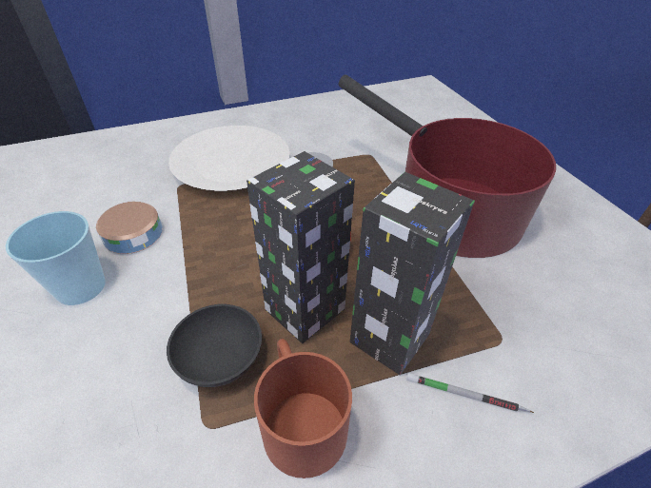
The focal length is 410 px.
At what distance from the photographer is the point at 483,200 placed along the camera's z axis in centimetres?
52.5

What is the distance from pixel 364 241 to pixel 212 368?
9.19 inches

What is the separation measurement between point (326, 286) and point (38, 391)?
0.33m

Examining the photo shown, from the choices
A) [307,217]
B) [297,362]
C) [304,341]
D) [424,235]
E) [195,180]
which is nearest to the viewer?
[424,235]

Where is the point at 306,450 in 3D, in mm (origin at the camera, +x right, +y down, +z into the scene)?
(-15, 169, 337)

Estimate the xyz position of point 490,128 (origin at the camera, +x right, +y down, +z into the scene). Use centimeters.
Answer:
(26.0, -18.2, 65.9)

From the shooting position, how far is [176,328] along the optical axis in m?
0.47

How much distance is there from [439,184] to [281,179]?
0.800 ft

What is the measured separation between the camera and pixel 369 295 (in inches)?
16.30

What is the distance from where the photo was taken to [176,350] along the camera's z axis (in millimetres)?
460

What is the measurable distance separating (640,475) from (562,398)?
80.4 centimetres

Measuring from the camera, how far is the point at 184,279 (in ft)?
1.85

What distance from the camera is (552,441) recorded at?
41.6 centimetres

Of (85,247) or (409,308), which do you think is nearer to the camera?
(409,308)

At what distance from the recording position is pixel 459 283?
563 millimetres

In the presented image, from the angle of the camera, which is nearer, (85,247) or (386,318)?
(386,318)

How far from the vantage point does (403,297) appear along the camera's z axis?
0.38 metres

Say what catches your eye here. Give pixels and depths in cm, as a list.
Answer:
- cup (65,269): 48.0 cm
- pen (466,393): 44.4 cm
- can (128,227): 58.5 cm
- mug (303,412): 42.8 cm
